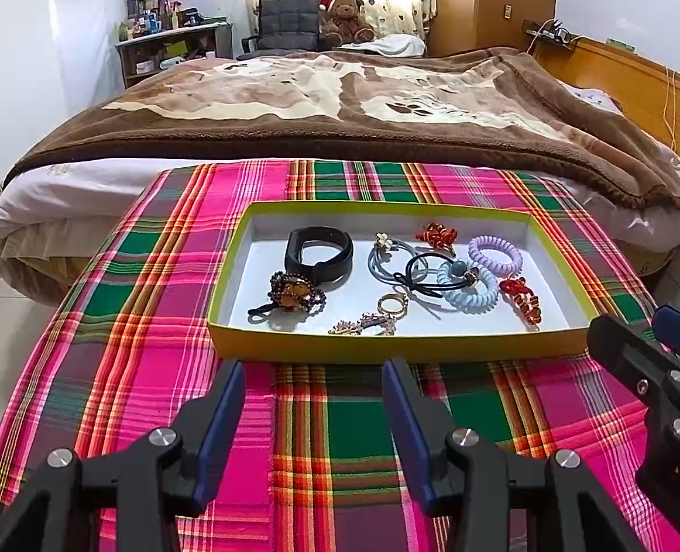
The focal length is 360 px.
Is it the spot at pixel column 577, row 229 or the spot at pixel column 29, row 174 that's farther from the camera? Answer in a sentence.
It's the spot at pixel column 29, row 174.
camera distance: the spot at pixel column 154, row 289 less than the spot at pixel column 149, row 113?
yes
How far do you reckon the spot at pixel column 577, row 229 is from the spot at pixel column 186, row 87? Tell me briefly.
roughly 108.9 centimeters
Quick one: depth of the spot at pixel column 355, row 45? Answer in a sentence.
It's roughly 207.4 centimeters from the lens.
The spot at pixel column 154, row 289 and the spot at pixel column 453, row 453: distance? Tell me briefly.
approx 26.8 centimeters
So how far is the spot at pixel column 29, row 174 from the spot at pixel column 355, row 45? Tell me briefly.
Roughly 220.9 centimeters.
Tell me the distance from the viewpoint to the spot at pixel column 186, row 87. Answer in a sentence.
I'd estimate 93.7 centimeters.
